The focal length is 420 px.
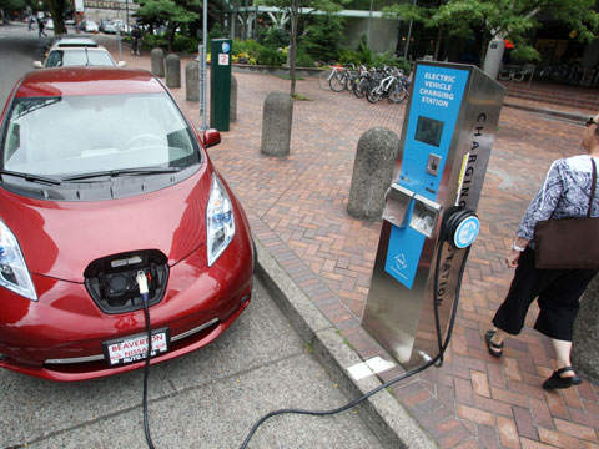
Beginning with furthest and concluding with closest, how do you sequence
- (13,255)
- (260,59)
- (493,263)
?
1. (260,59)
2. (493,263)
3. (13,255)

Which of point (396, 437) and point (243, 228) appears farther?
point (243, 228)

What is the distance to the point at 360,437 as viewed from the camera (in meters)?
2.42

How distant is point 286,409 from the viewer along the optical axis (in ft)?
8.21

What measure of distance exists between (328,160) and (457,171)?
5129mm

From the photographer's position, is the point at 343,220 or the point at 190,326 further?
the point at 343,220

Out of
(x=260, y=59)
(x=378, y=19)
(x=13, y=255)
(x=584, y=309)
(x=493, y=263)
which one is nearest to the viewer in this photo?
(x=13, y=255)

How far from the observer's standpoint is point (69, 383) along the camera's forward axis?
256 cm

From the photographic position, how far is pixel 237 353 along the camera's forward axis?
9.60 feet

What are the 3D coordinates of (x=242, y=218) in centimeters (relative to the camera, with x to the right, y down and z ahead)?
(-43, -4, 313)

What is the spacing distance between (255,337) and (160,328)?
3.13ft

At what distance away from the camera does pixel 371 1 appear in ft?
79.6

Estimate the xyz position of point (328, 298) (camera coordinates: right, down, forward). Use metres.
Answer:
(0.23, 0.60, 3.43)

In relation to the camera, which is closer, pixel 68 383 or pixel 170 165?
pixel 68 383

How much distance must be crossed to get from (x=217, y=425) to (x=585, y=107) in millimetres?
18856

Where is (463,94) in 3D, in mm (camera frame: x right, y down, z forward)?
(804, -643, 2112)

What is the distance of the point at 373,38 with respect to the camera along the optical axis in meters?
26.9

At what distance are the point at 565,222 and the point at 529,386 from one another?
110cm

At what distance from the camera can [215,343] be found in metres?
2.98

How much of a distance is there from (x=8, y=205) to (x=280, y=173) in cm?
418

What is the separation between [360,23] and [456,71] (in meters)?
27.7

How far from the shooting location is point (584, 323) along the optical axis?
282 centimetres

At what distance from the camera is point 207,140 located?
3.87m
